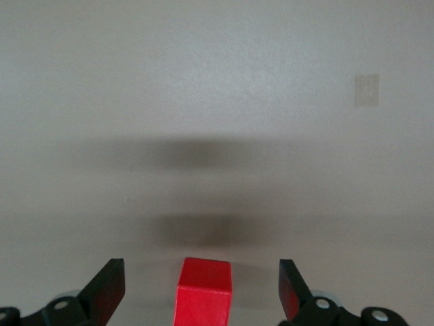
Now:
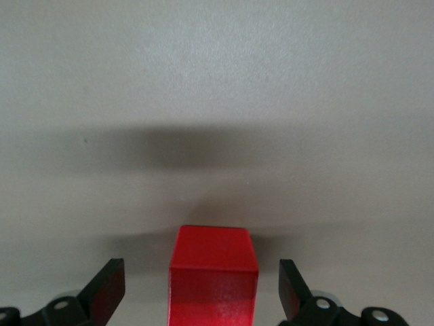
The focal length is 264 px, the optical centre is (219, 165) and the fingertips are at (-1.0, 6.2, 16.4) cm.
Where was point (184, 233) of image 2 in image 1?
[187, 263]
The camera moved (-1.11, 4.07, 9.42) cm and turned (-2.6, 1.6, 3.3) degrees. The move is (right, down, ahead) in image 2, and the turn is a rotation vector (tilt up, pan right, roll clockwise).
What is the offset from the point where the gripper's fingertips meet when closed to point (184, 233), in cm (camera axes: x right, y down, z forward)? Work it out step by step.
In image 1: (187, 263)
Lens distortion: small, but the point shifts too little to triangulate reliably
Depth ≈ 17.3 cm
Right of the camera = (x − centre x) × depth / focal length = (184 − 219) × 17.3 / 264 = -2.3 cm
Down from the camera = (y − centre y) × depth / focal length = (233 − 165) × 17.3 / 264 = 4.5 cm
From the fingertips = (right, down, depth) − fingertips = (-2.3, 4.5, 17.3) − (-1.0, 6.2, 16.4) = (-1.3, -1.7, 0.9) cm
Between the fingers? maybe
